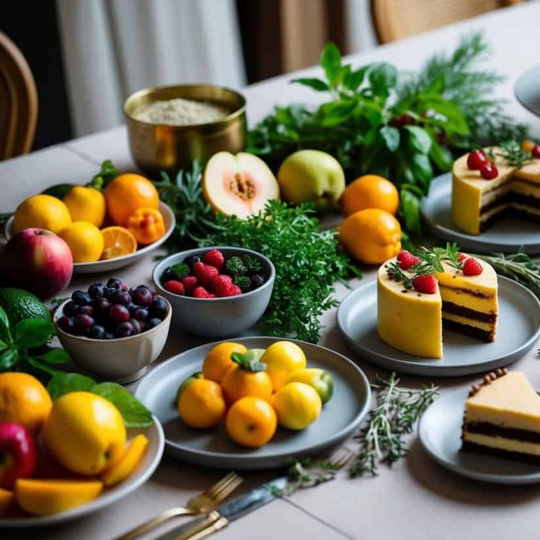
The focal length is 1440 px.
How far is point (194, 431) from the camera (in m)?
1.34
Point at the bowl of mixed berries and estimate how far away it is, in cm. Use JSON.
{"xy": [216, 289], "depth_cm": 146.4}
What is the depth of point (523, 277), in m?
1.58
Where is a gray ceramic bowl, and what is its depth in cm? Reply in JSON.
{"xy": [217, 308], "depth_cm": 144.4}
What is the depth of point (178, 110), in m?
1.76
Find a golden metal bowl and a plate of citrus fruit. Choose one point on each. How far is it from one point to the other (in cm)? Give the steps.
Golden metal bowl: at (184, 138), depth ≈ 172.0 cm
Plate of citrus fruit: at (255, 401), depth ≈ 132.2 cm
Difference across the image ≈ 30.5 cm
Depth difference = 172.0 - 132.2 = 39.8 cm
Total distance = √(difference across the image² + depth difference²) = √(30.5² + 39.8²) = 50.1 cm
